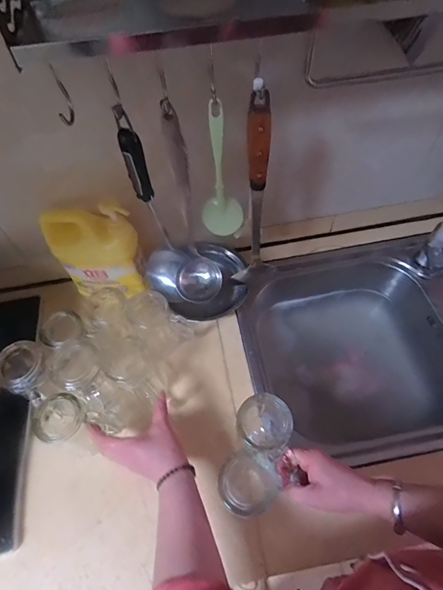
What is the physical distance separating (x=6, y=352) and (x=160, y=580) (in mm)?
381

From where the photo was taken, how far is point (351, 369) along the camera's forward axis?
0.768 m

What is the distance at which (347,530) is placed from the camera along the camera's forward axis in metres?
0.484

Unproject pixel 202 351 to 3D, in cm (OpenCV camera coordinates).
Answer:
(-3.5, 10.7, 66.0)

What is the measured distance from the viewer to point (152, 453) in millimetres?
453

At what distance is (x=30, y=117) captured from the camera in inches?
19.04

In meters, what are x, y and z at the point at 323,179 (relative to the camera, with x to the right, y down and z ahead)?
(0.194, -0.219, 0.669)

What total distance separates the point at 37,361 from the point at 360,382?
0.622 m

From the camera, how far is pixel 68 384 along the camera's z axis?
1.696 ft

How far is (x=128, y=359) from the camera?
597 mm

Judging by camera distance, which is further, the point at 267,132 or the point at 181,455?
the point at 181,455

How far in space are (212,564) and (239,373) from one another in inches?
11.81

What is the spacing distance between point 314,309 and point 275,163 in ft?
1.177

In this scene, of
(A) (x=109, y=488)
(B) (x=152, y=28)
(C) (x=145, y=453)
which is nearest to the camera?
(B) (x=152, y=28)

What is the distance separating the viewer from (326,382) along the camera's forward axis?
0.748 meters

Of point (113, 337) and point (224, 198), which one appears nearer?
point (224, 198)

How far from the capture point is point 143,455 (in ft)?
1.486

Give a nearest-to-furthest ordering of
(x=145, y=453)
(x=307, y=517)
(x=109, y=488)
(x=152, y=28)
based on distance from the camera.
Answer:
(x=152, y=28) < (x=145, y=453) < (x=307, y=517) < (x=109, y=488)

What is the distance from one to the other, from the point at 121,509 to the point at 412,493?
399 mm

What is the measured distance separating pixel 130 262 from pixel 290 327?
385mm

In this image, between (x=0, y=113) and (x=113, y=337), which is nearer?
(x=0, y=113)

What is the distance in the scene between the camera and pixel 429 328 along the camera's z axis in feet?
2.364

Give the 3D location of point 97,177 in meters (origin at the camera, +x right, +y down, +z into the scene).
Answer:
(-0.195, -0.186, 0.553)
